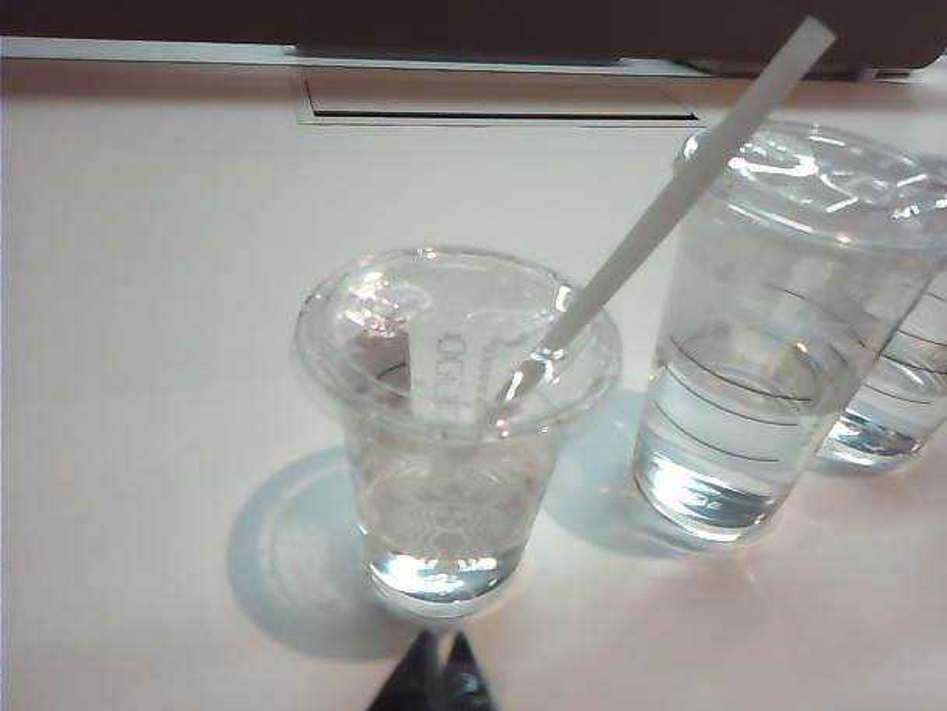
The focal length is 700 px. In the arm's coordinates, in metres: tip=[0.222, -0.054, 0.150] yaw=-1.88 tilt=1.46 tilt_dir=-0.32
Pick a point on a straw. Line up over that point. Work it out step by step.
Straw: pixel (807, 42)
Spot straight below the gripper: below the image
Offset right in the image ≈ 0.068 m
Offset up in the image ≈ 0.114 m
Image right, in the arm's axes = (cos(yaw), sin(yaw)) = (cos(-1.88), sin(-1.88)) = (-0.304, -0.953)
Image up, in the arm's axes = (-sin(yaw), cos(yaw)) = (0.953, -0.304)
Move = offset right * image right + offset up * image up = 0.068 * (-0.304, -0.953) + 0.114 * (0.953, -0.304) = (0.088, -0.099) m
Goal = tip + move = (0.222, -0.054) + (0.088, -0.099) = (0.310, -0.153) m
Distance to move = sqrt(0.088^2 + (-0.099)^2) = 0.132 m
Lined up to begin with (within 0.02 m)? 0.132 >= 0.02, so no
